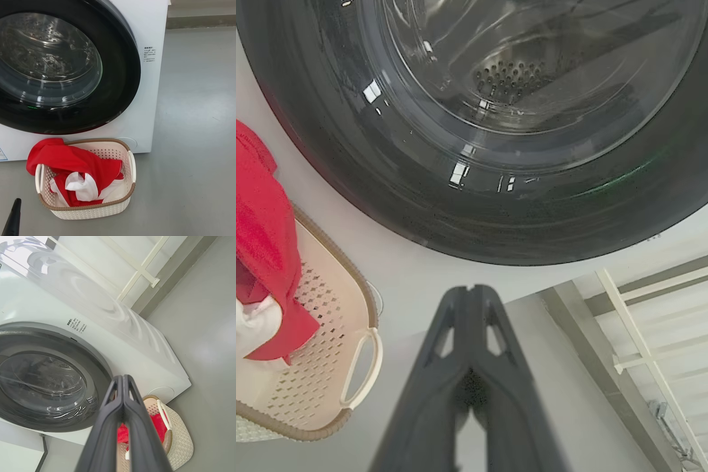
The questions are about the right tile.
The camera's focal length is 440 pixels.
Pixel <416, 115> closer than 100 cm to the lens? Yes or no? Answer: yes
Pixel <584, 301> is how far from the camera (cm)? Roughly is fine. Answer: ~191 cm
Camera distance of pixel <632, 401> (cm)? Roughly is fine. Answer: ~194 cm
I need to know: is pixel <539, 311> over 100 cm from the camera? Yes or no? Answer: yes
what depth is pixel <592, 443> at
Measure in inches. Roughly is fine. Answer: ~60 in
